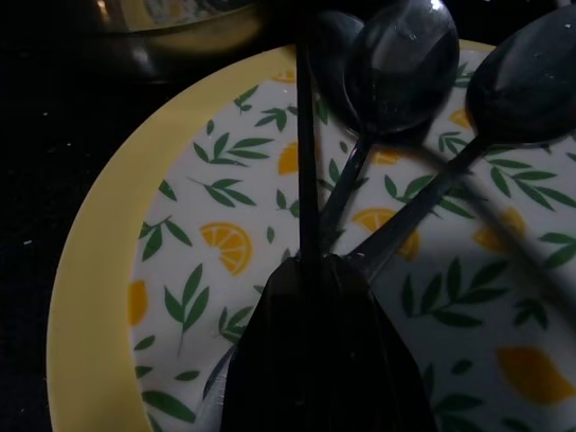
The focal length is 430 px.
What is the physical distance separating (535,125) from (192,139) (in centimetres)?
12.0

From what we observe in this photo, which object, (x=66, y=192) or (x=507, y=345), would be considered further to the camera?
(x=66, y=192)

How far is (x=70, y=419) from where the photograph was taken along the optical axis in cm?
9.2

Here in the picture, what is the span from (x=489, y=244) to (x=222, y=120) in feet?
0.334

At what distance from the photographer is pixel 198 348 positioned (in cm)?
10.7

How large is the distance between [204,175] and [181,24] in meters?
0.062

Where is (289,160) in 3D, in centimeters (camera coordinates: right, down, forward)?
(0.0, -1.9, 15.0)

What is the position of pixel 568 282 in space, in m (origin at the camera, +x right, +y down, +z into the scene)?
(0.082, 0.020, 0.124)

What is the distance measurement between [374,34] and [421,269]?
0.080 meters

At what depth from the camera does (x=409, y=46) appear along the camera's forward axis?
14.2cm

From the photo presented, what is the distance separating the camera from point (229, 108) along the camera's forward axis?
162mm

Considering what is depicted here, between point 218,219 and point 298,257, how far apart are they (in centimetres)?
3.3

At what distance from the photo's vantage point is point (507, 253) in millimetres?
129

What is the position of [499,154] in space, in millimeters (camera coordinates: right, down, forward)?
(77, -22, 154)

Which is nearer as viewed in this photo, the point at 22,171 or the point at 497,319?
the point at 497,319

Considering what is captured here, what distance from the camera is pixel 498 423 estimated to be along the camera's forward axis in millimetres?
101

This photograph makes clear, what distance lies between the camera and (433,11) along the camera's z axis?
14.4 cm

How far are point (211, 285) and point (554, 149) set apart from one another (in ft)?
0.431

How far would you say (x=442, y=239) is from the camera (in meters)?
0.131

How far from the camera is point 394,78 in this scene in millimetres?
141

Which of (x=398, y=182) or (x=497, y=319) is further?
(x=398, y=182)
